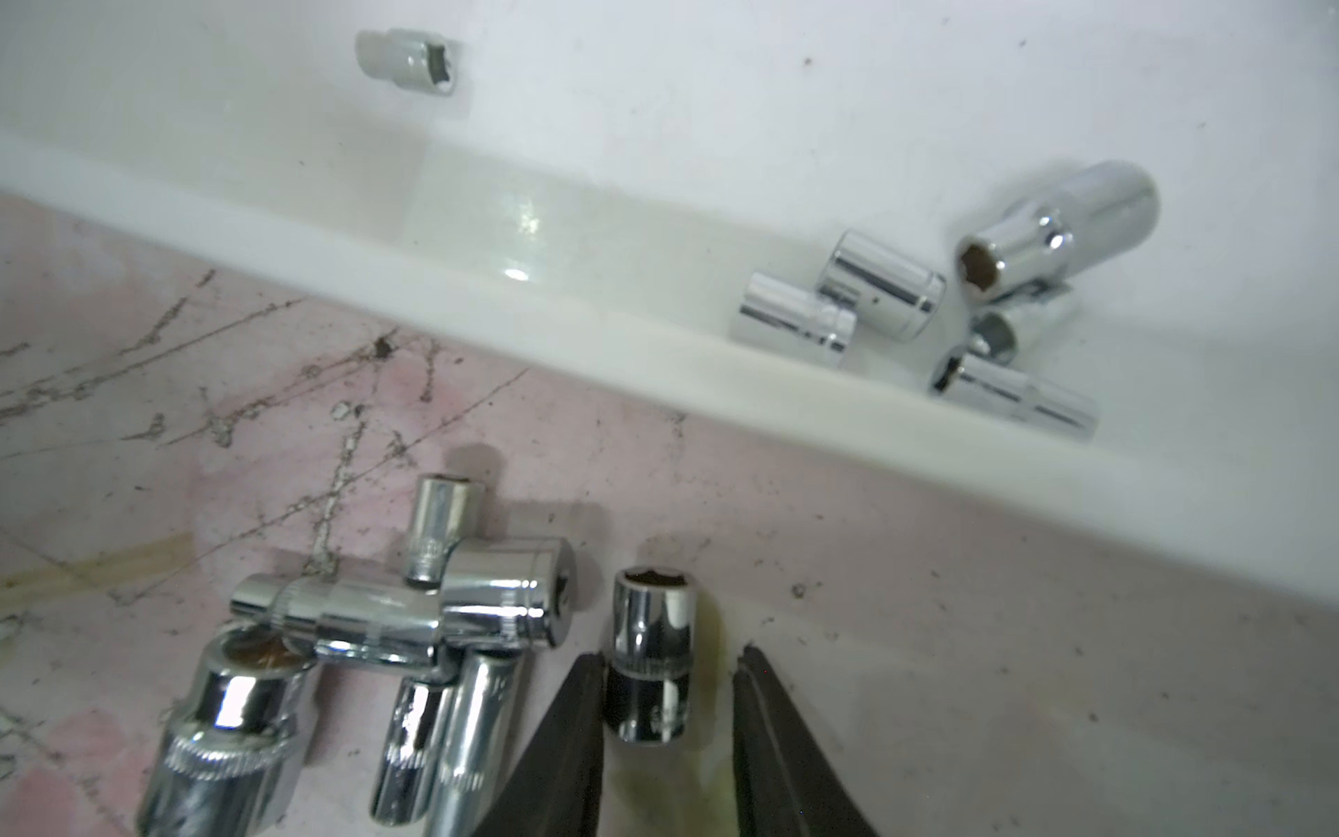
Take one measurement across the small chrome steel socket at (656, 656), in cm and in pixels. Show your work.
Actual size ≈ 1.8 cm
Opposite edges: (604, 652), (693, 659)
Apparent size = sqrt((693 - 604)^2 + (659 - 652)^2) = 89 px
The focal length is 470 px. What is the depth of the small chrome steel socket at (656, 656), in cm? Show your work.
Depth = focal length * actual size / apparent size = 470 * 1.8 / 89 = 9.5 cm
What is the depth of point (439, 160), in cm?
11.3
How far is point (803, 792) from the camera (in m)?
0.061
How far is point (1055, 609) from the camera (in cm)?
9.6
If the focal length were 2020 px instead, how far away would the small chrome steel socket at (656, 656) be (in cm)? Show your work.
Depth = focal length * actual size / apparent size = 2020 * 1.8 / 89 = 40.9 cm
